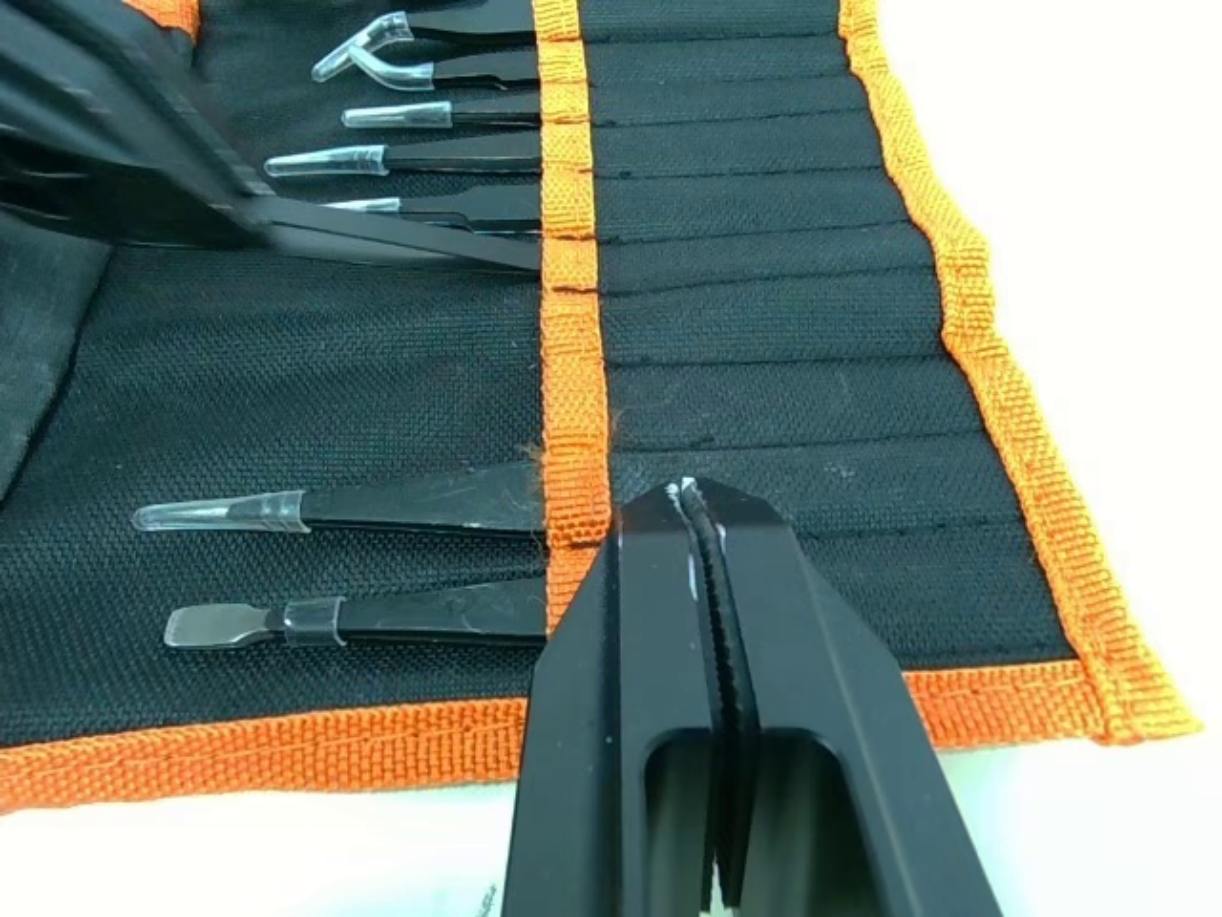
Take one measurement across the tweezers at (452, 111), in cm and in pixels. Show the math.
Physical size ≈ 4.3 cm
Opposite edges: (342, 114), (539, 109)
Apparent size = √((539 - 342)² + (114 - 109)²) = 197 px
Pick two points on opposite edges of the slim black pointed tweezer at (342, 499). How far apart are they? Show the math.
Physical size ≈ 5.2 cm
Opposite edges: (207, 499), (541, 499)
Apparent size = 541 - 207 = 334 px
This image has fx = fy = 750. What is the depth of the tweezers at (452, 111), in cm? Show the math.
Depth = focal length · physical size / apparent size = 750 · 4.3 / 197 = 16.4 cm
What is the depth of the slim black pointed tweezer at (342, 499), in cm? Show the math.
Depth = focal length · physical size / apparent size = 750 · 5.2 / 334 = 11.7 cm
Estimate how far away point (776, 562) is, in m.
0.073
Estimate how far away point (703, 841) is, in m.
0.061
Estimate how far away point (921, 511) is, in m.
0.112
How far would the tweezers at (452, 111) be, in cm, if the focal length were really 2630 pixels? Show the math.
Depth = focal length · physical size / apparent size = 2630 · 4.3 / 197 = 57.4 cm
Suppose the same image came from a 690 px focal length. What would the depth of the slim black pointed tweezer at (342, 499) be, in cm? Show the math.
Depth = focal length · physical size / apparent size = 690 · 5.2 / 334 = 10.7 cm
